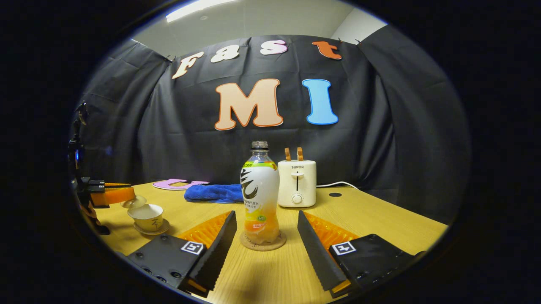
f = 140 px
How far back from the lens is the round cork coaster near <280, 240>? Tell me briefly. Roughly 0.218 m from the viewpoint.
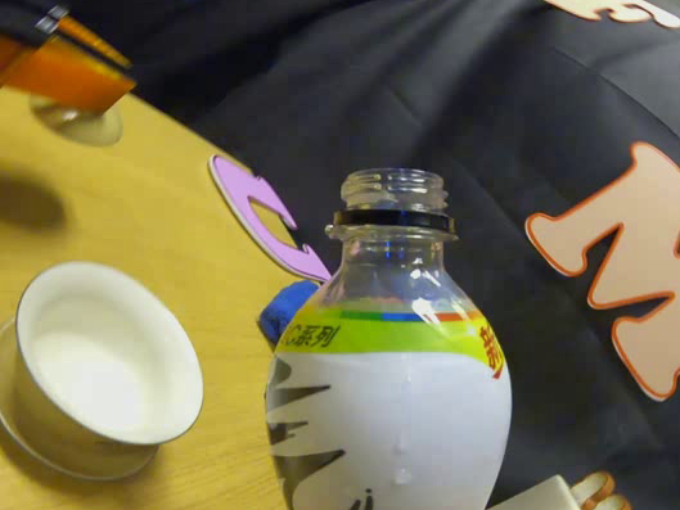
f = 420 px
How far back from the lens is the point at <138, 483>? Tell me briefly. Roughly 0.189 m from the viewpoint.
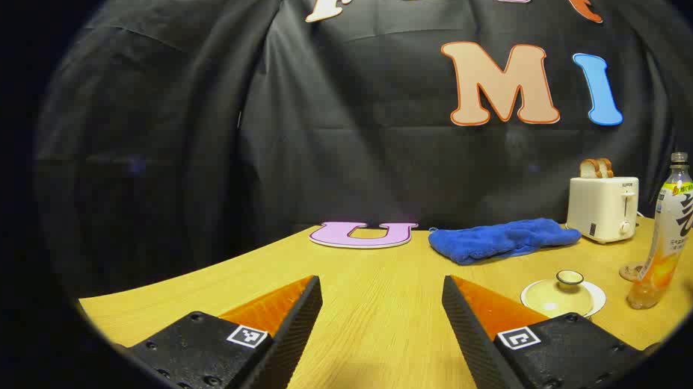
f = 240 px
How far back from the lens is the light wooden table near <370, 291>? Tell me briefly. Roughly 0.329 m from the viewpoint.
